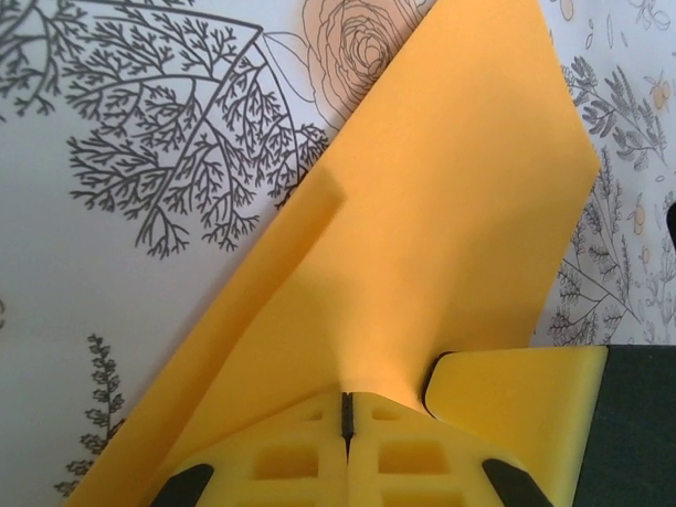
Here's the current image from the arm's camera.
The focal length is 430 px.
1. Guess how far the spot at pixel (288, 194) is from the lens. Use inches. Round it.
roughly 3 inches
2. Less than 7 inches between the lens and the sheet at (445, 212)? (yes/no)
yes
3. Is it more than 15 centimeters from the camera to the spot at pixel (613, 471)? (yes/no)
no
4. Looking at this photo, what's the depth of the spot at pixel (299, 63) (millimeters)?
roughly 89 millimeters
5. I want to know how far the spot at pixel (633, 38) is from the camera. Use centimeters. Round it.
roughly 19 centimeters
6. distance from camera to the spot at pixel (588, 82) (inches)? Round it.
roughly 6 inches
